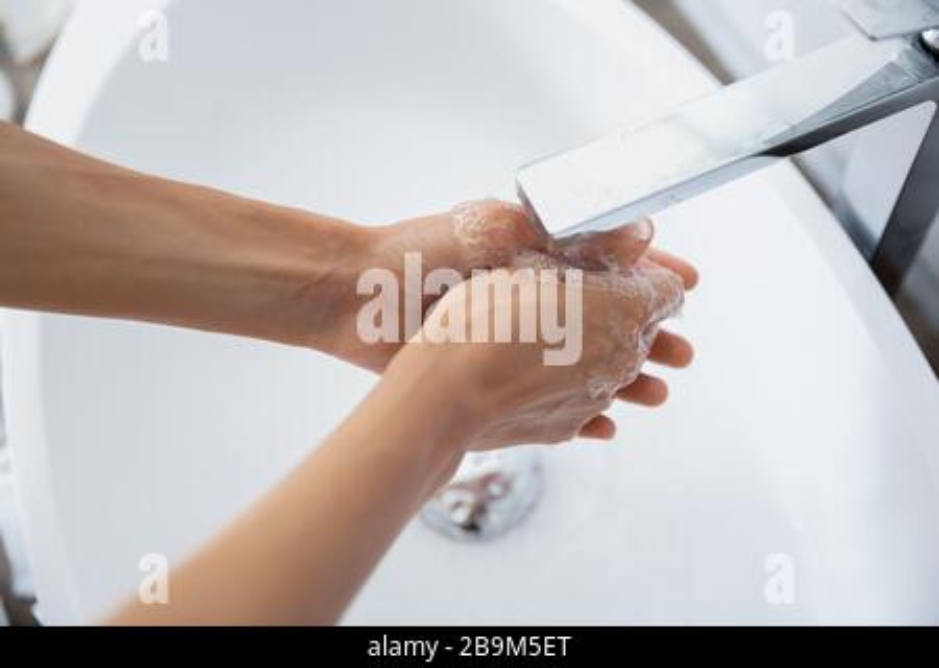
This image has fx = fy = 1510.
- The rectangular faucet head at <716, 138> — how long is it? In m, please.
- 0.160 meters
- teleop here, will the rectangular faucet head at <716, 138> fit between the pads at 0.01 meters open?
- no
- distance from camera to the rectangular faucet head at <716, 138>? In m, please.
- 0.568 meters
